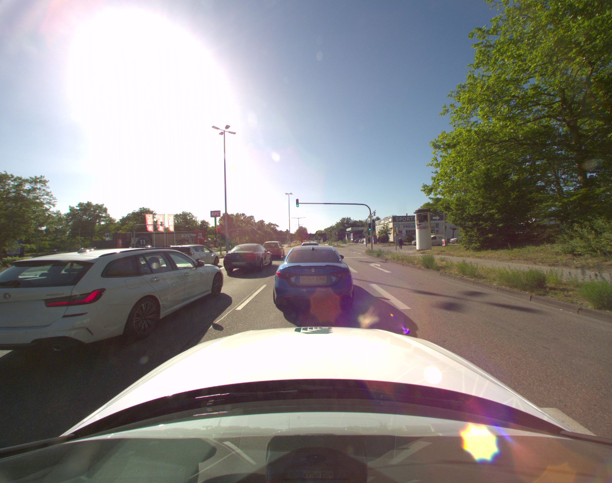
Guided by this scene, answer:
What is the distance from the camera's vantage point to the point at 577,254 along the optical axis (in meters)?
9.53

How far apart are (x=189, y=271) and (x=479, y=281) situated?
8694 millimetres

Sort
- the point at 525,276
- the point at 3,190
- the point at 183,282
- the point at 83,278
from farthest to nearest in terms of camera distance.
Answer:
the point at 3,190
the point at 525,276
the point at 183,282
the point at 83,278

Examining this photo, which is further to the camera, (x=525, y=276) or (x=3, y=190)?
(x=3, y=190)

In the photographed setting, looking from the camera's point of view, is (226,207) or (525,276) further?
(226,207)

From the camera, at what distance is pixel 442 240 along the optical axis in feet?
104

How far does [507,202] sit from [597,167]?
3.43 meters

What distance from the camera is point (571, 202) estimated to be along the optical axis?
9.97 metres

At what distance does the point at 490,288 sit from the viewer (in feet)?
23.0

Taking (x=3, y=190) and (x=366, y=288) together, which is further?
(x=3, y=190)

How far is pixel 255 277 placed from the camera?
32.5 ft

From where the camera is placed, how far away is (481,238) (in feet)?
46.8

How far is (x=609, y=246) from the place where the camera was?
26.8 feet

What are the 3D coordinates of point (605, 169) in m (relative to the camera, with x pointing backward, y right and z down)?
(-9.80, 12.61, -2.98)

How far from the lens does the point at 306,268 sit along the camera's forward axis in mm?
4759

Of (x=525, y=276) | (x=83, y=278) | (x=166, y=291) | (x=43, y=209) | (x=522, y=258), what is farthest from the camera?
(x=43, y=209)

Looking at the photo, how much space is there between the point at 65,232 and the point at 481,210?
109 metres

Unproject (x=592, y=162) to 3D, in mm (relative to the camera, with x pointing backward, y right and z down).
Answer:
(-10459, 12877, -3496)

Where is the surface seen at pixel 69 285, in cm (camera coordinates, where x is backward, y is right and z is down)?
(-278, -292, 54)

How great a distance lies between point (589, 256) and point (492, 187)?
6730 mm

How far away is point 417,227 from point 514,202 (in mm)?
10420

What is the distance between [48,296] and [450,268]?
37.0 ft

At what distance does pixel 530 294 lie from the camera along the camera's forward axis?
576 cm
